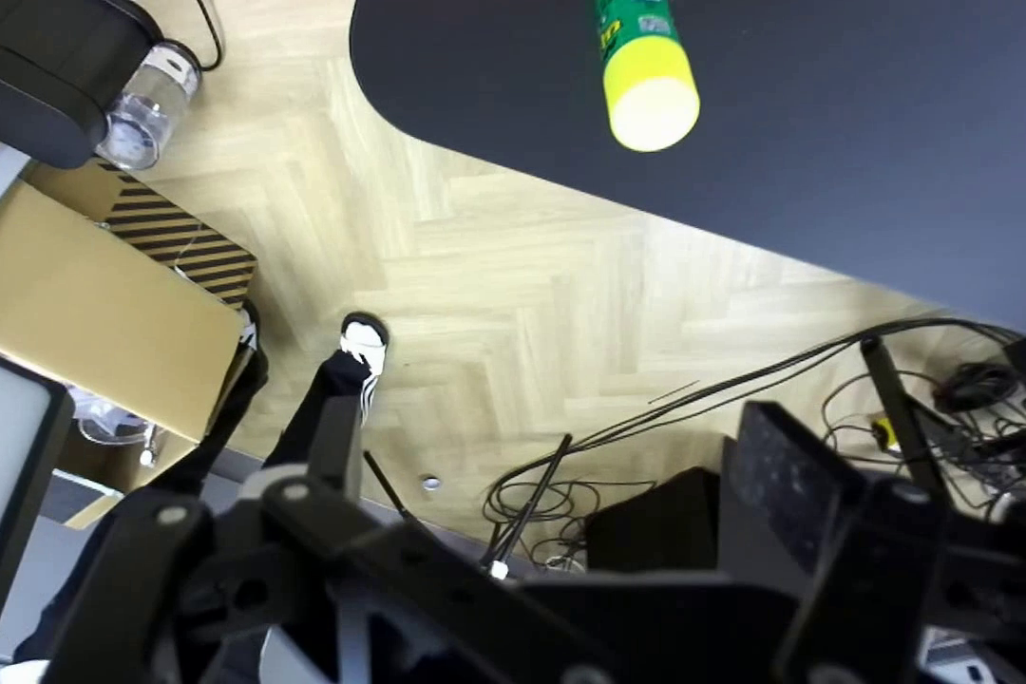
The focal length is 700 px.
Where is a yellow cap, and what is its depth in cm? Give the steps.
Pixel: (648, 90)
Endpoints: (606, 102), (693, 84)
Apparent span = sqrt((693 - 606)^2 + (102 - 84)^2) = 89 px
True span: about 2.9 cm
Distance = focal length * true span / apparent span = 700 * 2.9 / 89 = 22.8 cm
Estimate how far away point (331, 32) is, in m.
1.118
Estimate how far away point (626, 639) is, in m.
0.085
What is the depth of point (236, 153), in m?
1.315
